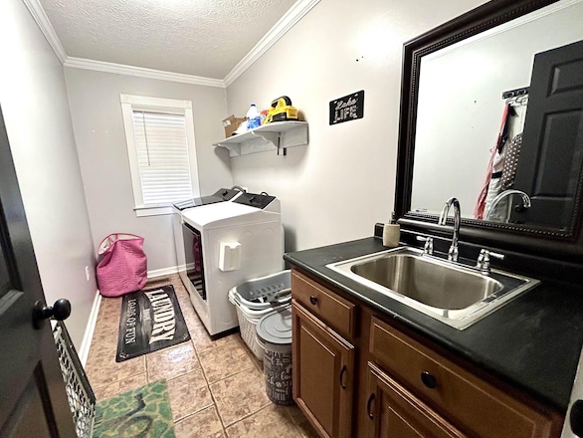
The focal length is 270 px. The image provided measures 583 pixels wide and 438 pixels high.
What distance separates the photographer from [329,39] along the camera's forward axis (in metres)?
1.75

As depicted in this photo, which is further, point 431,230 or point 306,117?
point 306,117

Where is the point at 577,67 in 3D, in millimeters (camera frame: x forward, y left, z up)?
(892, -908, 481)

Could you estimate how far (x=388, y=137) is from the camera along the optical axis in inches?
58.2

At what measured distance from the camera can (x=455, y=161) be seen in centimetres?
124

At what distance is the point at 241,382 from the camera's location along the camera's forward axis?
168 centimetres

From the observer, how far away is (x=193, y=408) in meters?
1.49

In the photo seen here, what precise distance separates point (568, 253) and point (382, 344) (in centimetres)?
68

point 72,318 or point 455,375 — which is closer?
point 455,375

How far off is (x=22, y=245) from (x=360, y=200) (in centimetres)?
154

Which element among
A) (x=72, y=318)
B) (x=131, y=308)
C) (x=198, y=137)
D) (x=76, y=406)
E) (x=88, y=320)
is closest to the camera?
(x=76, y=406)

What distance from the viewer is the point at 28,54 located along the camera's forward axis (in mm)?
1653

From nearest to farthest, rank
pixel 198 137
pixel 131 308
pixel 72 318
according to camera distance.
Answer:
pixel 72 318, pixel 131 308, pixel 198 137

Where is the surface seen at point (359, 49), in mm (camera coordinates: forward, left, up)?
(1566, -388, 971)

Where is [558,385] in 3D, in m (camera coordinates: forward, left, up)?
(0.51, -0.50, -0.31)

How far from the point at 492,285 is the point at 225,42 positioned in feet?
8.70

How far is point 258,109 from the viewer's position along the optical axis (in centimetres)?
272

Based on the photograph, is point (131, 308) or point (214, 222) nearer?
point (214, 222)

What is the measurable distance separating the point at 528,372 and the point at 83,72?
154 inches

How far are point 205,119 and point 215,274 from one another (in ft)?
7.49

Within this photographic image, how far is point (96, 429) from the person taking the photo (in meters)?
1.36

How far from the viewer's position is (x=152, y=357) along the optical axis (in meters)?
1.91

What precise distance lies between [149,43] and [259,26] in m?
1.02
